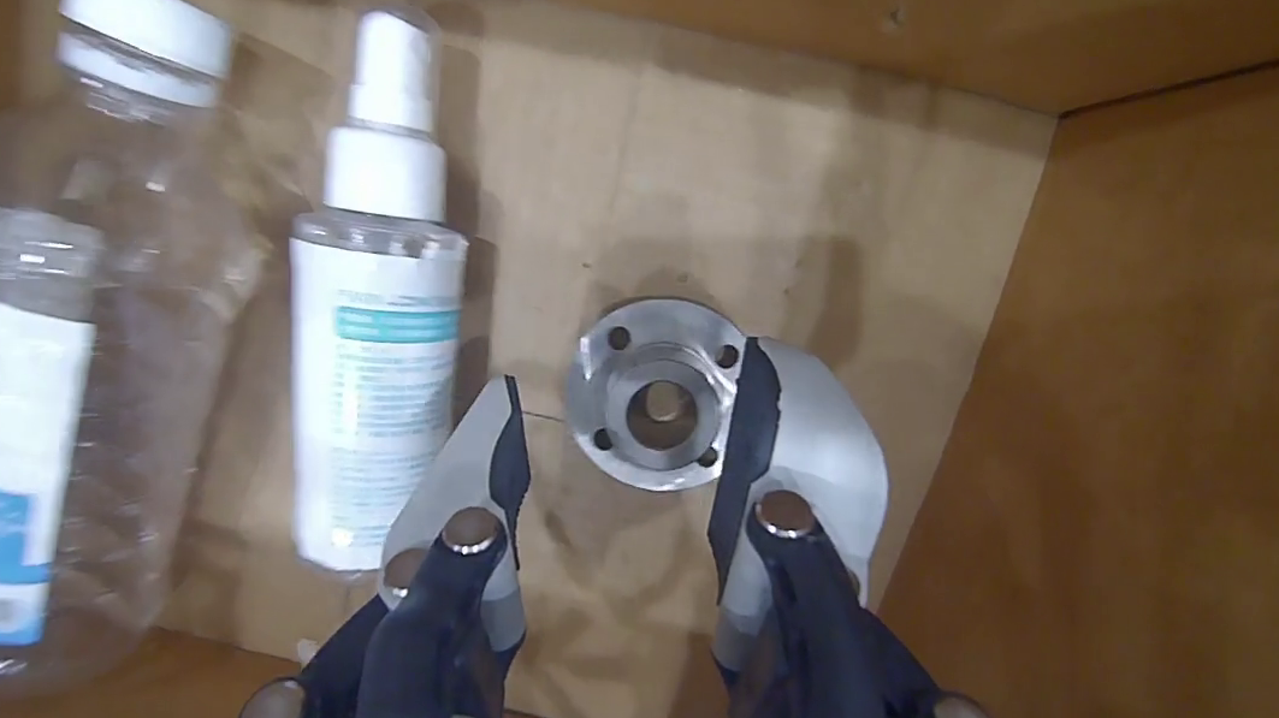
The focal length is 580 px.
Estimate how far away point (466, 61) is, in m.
0.146
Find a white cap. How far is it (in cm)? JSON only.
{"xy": [102, 0], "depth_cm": 10.2}
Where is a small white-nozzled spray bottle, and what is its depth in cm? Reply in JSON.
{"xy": [374, 260], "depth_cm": 13.0}
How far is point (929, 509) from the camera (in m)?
0.167
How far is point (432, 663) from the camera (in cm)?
6.8
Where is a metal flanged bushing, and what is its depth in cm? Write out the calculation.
Location: (652, 374)
Endpoints: (633, 484), (667, 299)
Apparent span = √((667 − 633)² + (484 − 299)²) = 188 px
Actual span ≈ 5.4 cm
Depth = focal length × actual span / apparent span = 580 × 5.4 / 188 = 16.7 cm
